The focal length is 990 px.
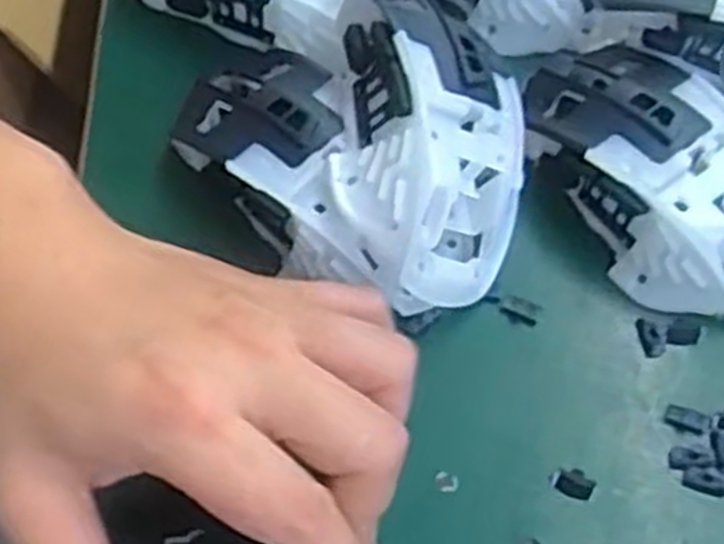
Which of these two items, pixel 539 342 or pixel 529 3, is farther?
pixel 529 3

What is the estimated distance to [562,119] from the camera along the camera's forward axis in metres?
0.35

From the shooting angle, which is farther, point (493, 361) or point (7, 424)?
point (493, 361)

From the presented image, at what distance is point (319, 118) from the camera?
0.33 metres

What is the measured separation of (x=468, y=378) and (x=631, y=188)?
0.265 feet

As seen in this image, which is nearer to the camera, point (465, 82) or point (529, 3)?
point (465, 82)

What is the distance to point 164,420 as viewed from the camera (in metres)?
0.25

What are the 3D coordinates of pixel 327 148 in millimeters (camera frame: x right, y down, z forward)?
(-11, -40, 326)

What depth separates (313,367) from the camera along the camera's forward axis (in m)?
0.28

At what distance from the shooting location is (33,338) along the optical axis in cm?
26.7

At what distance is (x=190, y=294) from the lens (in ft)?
0.93

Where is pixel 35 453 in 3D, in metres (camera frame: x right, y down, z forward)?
(-0.091, 0.050, 0.269)

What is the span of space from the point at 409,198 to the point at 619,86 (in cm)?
9.2

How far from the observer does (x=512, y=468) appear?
0.32m

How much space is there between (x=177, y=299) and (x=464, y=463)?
10.8 centimetres

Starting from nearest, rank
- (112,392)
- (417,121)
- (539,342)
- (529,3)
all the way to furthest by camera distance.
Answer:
(112,392), (417,121), (539,342), (529,3)

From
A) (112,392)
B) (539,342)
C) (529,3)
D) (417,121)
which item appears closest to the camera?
(112,392)

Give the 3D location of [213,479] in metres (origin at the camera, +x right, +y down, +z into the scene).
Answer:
(-0.039, 0.054, 0.253)

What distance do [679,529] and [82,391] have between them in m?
0.19

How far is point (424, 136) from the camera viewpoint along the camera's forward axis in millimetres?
307

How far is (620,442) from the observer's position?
0.32m

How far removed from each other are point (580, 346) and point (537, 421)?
0.03 m

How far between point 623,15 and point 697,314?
10.8 centimetres
